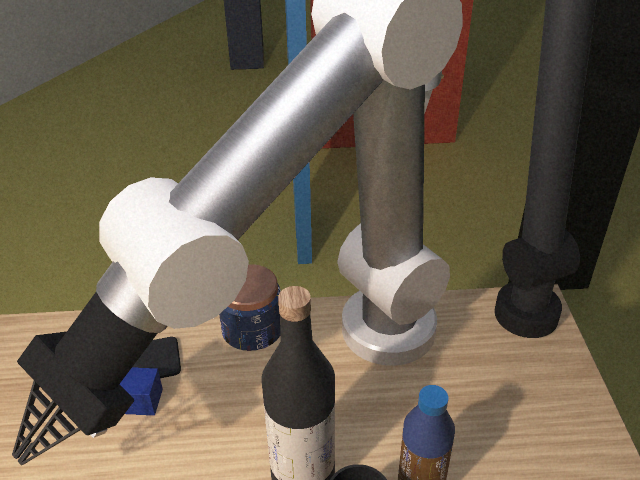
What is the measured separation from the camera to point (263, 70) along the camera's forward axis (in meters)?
3.341

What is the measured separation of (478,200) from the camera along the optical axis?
2515mm

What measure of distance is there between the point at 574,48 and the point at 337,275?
4.873ft

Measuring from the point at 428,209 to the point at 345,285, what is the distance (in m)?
0.494

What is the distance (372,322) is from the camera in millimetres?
968

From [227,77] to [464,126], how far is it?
3.742 feet

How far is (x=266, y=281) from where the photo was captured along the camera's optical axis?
3.175 feet

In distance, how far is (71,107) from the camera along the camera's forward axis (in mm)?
3083

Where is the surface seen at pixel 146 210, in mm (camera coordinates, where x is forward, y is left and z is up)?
(646, 160, 27)

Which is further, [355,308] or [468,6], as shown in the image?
[468,6]

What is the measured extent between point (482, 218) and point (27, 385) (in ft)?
5.866

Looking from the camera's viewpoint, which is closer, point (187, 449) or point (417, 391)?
point (187, 449)

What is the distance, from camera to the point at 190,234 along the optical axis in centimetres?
61.6

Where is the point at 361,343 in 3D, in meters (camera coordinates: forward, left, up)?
(0.962, -0.057, -0.142)

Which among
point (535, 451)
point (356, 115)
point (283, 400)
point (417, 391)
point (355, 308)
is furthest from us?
point (355, 308)

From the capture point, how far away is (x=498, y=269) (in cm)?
222.8

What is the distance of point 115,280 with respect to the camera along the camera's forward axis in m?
0.651
